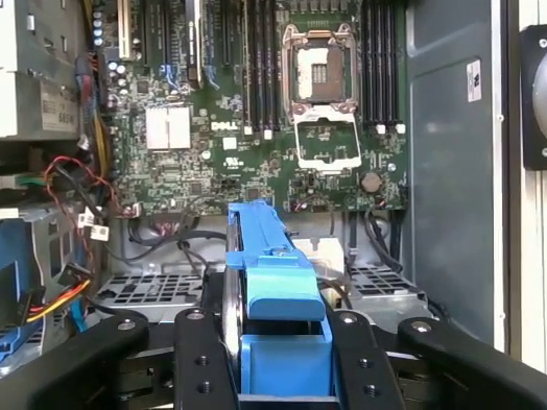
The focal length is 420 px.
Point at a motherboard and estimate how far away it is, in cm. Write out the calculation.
Location: (251, 47)
Endpoints: (100, 67), (403, 62)
Apparent span = √((403 - 100)² + (67 - 62)²) = 303 px
Physical span ≈ 32.0 cm
Distance from the camera = focal length × physical span / apparent span = 420 × 32.0 / 303 = 44.4 cm
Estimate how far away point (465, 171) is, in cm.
33.9
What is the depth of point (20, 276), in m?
0.339
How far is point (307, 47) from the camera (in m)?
0.436
